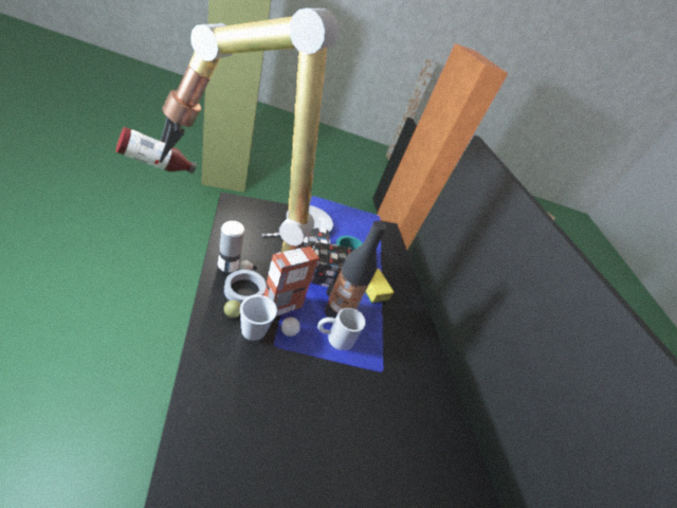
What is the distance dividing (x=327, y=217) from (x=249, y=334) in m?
0.541

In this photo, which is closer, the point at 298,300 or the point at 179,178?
the point at 298,300

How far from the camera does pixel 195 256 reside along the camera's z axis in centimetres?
204.1

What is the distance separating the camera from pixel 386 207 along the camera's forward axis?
2650 mm

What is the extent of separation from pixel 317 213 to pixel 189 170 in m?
0.424

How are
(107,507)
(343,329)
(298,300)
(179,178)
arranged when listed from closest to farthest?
(343,329) → (298,300) → (107,507) → (179,178)

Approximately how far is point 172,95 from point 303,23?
1.277 feet

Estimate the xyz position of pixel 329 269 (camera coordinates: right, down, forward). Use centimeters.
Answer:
(-2.4, 4.1, 92.4)

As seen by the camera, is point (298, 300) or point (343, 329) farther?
point (298, 300)

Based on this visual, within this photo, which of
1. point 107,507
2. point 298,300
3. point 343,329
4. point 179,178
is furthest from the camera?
point 179,178

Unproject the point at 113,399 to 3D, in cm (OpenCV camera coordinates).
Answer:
(-89.8, 58.1, 138.9)

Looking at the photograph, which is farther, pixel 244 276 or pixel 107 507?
pixel 107 507

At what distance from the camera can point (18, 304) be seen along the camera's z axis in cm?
154.9

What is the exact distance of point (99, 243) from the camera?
191.0cm

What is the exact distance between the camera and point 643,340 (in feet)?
1.904

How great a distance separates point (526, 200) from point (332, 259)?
510 mm

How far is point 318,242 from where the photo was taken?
0.968m

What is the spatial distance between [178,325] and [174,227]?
73.6cm

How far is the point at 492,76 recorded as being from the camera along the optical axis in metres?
1.749

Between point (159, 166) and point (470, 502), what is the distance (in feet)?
3.369

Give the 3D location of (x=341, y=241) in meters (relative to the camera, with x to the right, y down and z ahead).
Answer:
(0.008, -0.038, 1.078)

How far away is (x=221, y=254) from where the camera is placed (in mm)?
868

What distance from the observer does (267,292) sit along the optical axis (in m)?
0.812
